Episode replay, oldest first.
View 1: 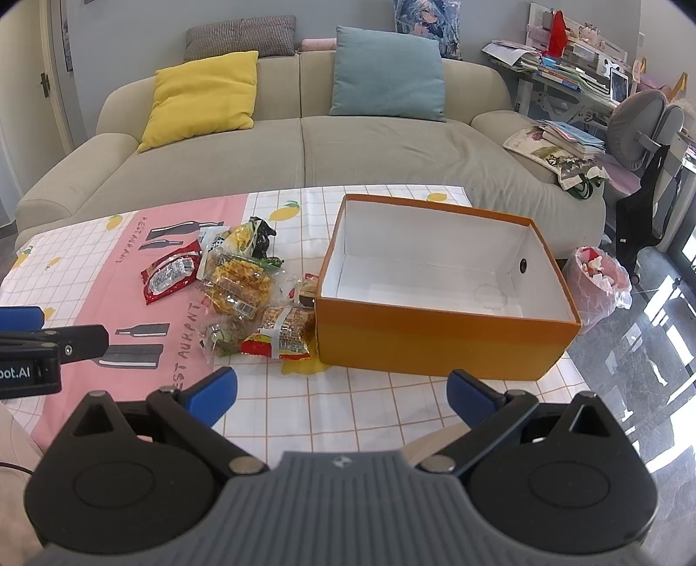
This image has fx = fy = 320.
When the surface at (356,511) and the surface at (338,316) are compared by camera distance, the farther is the surface at (338,316).
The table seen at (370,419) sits 342 millimetres from the camera.
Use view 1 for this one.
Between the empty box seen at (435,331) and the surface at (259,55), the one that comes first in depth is the empty box seen at (435,331).
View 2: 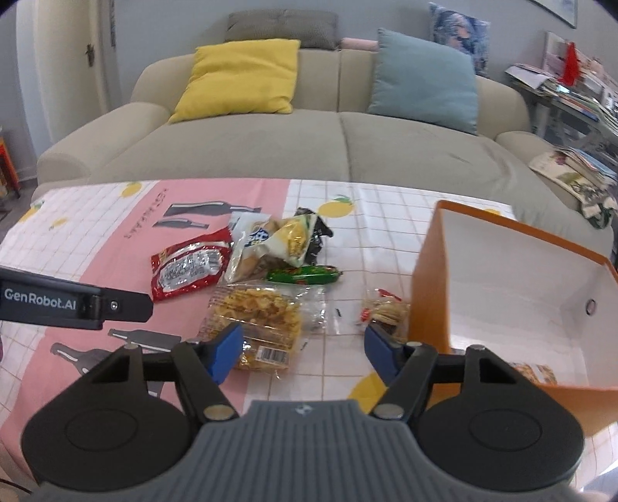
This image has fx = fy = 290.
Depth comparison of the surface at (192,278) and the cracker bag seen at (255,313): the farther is the surface at (192,278).
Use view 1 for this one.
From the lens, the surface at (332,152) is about 846 millimetres away.
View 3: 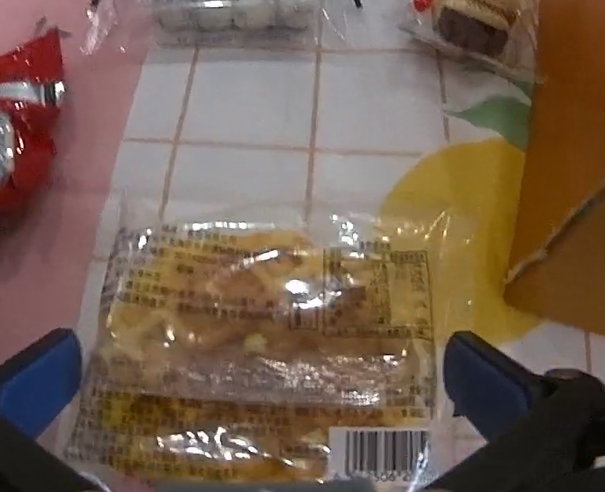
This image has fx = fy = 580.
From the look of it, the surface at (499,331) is 180 millimetres from the camera.
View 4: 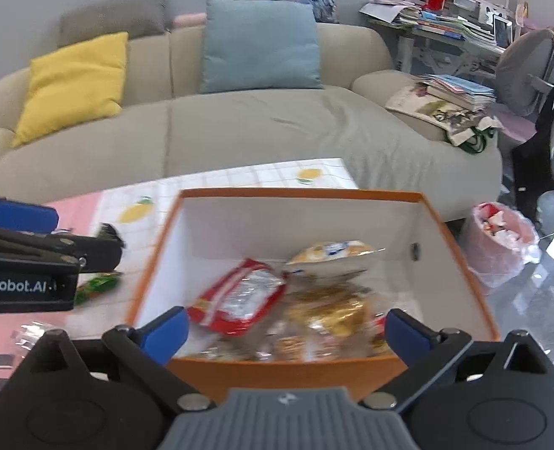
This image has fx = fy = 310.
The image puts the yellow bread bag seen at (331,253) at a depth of 331 millimetres.
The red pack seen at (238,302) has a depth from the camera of 319 millimetres.
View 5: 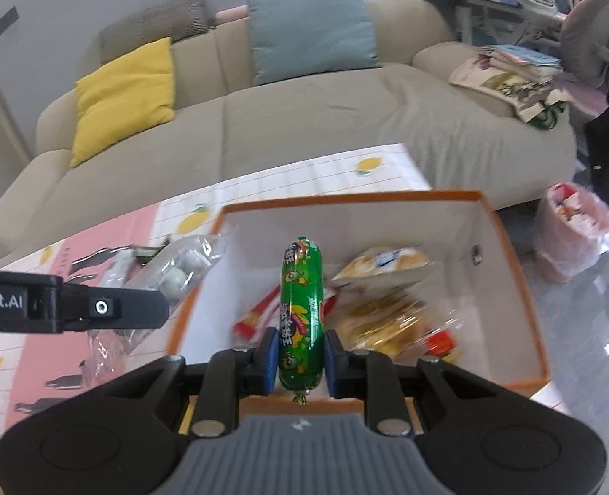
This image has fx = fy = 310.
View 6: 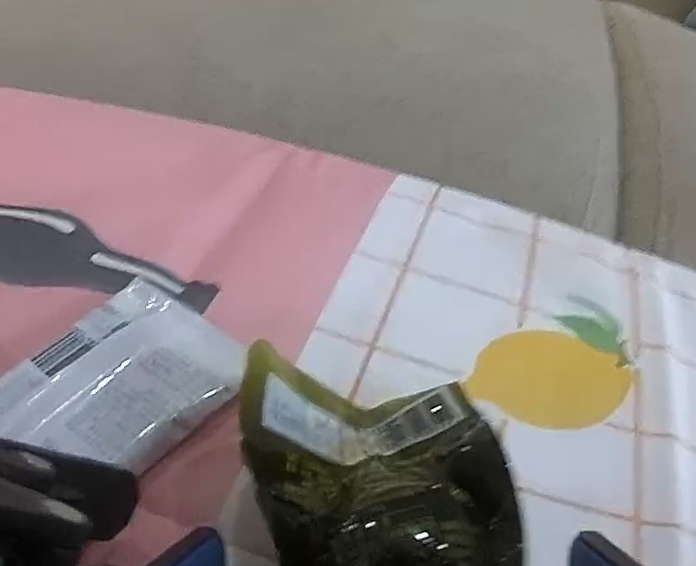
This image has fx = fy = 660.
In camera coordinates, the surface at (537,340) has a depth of 242 millimetres.
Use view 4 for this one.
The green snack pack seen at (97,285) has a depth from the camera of 361 millimetres.
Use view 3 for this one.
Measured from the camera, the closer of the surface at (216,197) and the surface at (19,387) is the surface at (19,387).
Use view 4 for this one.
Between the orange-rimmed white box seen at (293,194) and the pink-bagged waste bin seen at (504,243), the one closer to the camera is the orange-rimmed white box.
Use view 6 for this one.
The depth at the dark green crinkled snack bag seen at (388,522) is 124 millimetres.
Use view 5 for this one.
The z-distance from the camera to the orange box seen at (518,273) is 226 millimetres.
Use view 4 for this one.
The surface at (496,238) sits 755 millimetres from the camera.
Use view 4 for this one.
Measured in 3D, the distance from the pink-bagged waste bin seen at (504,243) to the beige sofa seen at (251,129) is 760 millimetres.
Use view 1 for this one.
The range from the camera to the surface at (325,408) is 350 millimetres.
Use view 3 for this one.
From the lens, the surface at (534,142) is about 197 millimetres away.
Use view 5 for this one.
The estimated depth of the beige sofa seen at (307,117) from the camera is 724 millimetres.
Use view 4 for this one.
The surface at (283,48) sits 1036 millimetres from the camera.
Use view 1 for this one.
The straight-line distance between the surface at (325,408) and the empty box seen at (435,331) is 147 millimetres.
